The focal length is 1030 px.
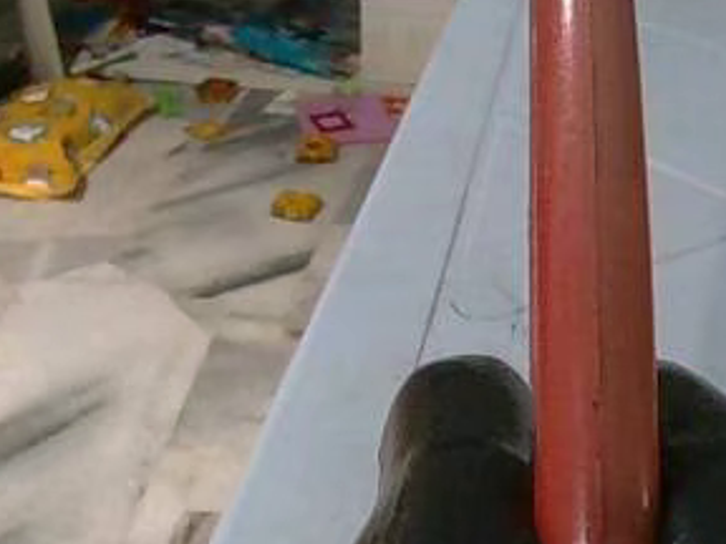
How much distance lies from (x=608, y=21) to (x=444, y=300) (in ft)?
0.631

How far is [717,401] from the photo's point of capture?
7.7 cm

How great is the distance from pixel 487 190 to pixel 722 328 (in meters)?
0.093

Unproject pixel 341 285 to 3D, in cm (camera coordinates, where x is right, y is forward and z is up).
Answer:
(-0.5, 28.1, -0.4)

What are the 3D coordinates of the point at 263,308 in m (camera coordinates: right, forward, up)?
(-0.138, 1.507, -0.054)

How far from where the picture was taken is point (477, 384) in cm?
8.5

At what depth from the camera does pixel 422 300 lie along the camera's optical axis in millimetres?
276

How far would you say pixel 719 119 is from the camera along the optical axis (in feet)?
1.246

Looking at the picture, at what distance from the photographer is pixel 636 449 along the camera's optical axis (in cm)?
6.6

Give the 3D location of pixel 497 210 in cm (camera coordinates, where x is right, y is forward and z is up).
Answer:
(4.2, 31.7, 1.9)

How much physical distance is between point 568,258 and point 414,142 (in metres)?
0.285

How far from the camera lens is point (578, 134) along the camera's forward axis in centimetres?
7.9

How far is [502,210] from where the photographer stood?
1.039 ft

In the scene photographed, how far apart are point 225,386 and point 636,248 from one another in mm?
1309

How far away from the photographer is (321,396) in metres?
0.243

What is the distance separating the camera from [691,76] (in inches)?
16.32
